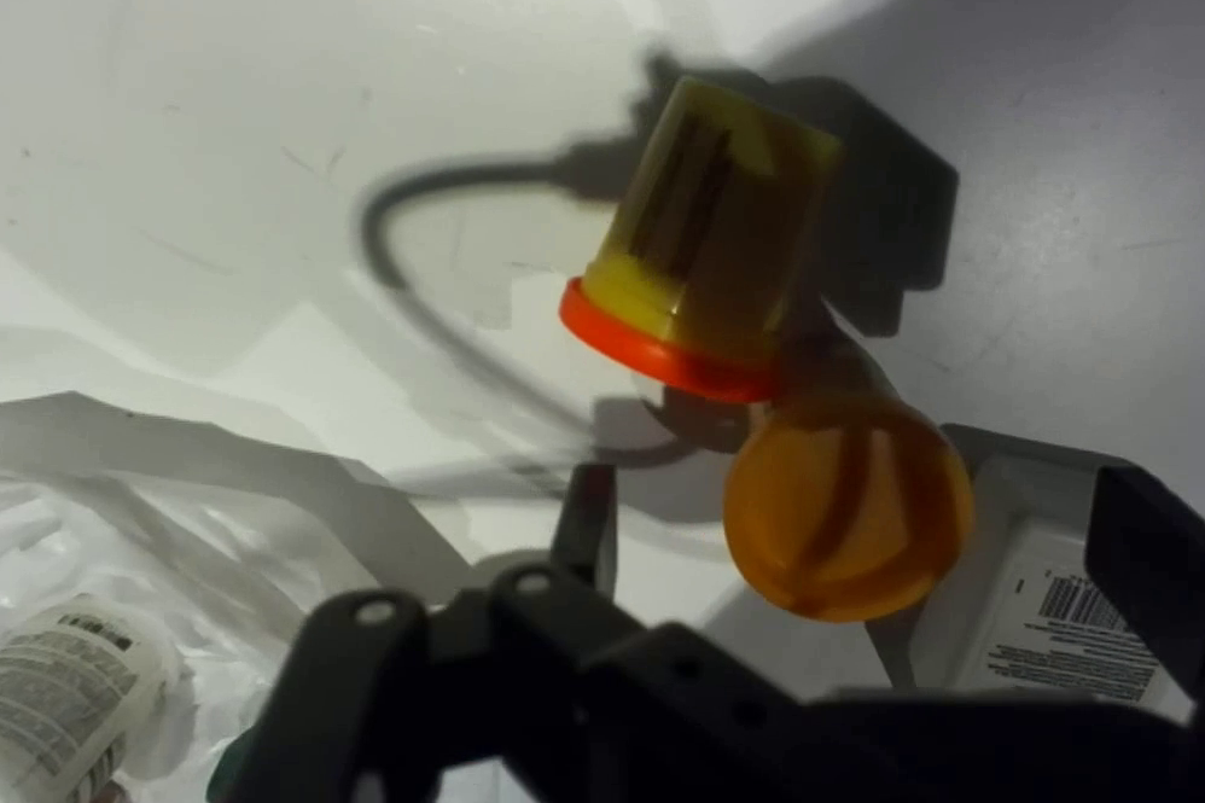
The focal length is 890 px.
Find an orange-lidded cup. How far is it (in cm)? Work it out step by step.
Location: (847, 507)
Endpoints: (723, 505), (972, 505)
Apparent size = 972 − 723 = 249 px
Physical size ≈ 5.3 cm
Depth = focal length × physical size / apparent size = 890 × 5.3 / 249 = 18.9 cm
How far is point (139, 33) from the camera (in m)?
0.20
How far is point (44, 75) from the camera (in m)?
0.21
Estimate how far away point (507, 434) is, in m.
0.24
